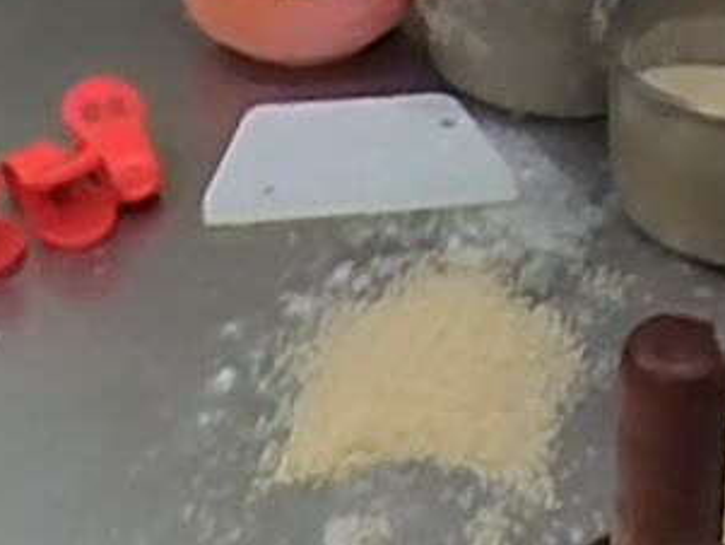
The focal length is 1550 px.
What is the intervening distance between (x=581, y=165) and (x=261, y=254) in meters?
0.144

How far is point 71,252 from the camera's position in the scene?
0.625m

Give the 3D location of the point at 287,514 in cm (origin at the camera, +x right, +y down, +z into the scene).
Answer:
(-2.4, 7.7, 51.2)

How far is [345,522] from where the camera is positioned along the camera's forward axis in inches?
19.91

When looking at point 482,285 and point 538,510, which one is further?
point 482,285

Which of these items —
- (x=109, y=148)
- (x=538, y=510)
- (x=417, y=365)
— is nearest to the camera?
(x=538, y=510)

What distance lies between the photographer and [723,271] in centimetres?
59.6

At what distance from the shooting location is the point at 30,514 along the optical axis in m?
0.512

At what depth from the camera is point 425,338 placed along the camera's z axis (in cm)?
56.9

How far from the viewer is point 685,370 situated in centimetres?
37.6

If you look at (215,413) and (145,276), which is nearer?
(215,413)

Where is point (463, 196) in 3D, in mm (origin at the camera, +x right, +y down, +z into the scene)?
(42, -31, 641)

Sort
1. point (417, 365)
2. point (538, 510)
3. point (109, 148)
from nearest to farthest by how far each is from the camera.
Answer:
point (538, 510) < point (417, 365) < point (109, 148)

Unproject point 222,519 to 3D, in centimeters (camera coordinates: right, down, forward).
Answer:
(-4.4, 7.9, 51.2)

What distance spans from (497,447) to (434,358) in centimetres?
5.0

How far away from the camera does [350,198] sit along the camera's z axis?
25.28 inches

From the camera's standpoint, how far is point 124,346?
0.576 m

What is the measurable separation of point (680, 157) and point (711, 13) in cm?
11.3

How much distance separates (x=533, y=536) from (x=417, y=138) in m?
0.229

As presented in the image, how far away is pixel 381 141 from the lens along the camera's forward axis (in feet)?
2.209

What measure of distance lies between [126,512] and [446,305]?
142mm

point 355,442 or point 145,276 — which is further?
point 145,276

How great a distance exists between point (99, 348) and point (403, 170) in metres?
0.154
